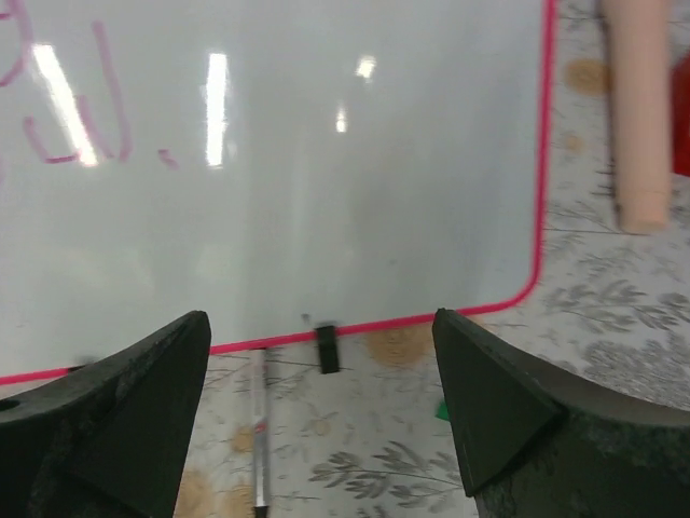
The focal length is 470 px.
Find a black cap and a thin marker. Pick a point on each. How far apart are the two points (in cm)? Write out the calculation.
Black cap: pixel (327, 349), depth ≈ 28.5 cm
Thin marker: pixel (261, 432), depth ≈ 28.8 cm
Gap across the image ≈ 6.6 cm
Depth gap = 28.8 - 28.5 = 0.3 cm
Straight-line distance = √(gap across the image² + depth gap²) = √(6.6² + 0.3²) = 6.6 cm
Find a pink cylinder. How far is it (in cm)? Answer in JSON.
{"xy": [639, 108], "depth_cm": 32.6}
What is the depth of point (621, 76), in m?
0.34
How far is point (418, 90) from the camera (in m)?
0.23
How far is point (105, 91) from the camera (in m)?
0.23
